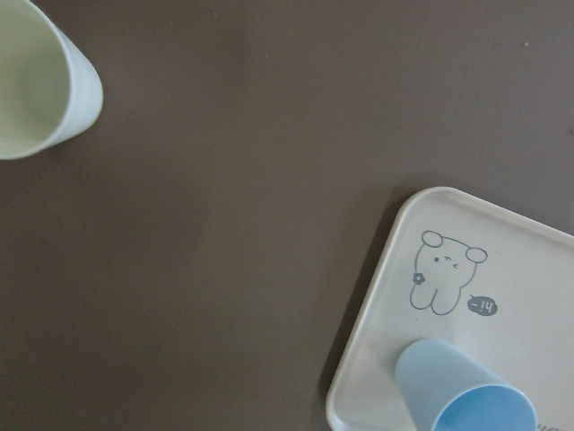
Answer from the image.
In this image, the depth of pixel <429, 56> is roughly 30 cm.
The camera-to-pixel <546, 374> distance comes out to 37 cm.
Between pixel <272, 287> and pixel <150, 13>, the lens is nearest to pixel <150, 13>.
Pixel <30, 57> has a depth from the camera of 27 cm.
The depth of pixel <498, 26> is 31 cm.
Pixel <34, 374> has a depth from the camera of 31 cm.
